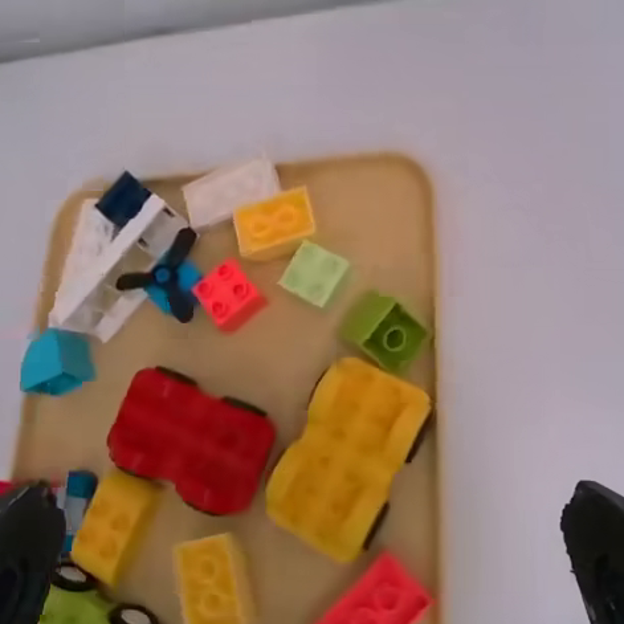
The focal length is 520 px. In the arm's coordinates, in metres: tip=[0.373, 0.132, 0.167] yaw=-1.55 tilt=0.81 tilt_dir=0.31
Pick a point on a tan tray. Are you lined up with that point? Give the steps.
Tan tray: pixel (382, 198)
Going straight down, the gripper lands at: (413, 495)
Offset right in the image ≈ -0.006 m
Offset up in the image ≈ 0.175 m
Image right, in the arm's axes = (cos(yaw), sin(yaw)) = (cos(-1.55), sin(-1.55)) = (0.021, -1.000)
Image up, in the arm's axes = (-sin(yaw), cos(yaw)) = (1.000, 0.021)
Move = offset right * image right + offset up * image up = -0.006 * (0.021, -1.000) + 0.175 * (1.000, 0.021) = (0.175, 0.010) m
Goal = tip + move = (0.373, 0.132) + (0.175, 0.010) = (0.548, 0.142) m
Length of the move = sqrt(0.175^2 + 0.010^2) = 0.175 m
Lined up (within 0.02 m)? 0.175 >= 0.02, so no
